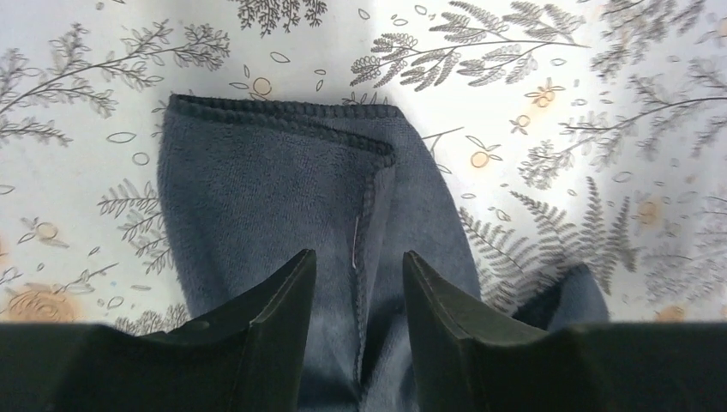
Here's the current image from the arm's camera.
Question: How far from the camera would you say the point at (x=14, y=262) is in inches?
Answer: 6.8

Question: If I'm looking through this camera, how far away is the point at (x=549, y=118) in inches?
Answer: 7.5

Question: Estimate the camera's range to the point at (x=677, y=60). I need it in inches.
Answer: 7.5

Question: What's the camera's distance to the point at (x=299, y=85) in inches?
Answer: 6.7

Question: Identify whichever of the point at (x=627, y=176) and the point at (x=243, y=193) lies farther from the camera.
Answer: point at (x=627, y=176)

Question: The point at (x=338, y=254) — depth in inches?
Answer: 7.2

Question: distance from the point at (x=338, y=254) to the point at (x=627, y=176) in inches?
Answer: 6.7

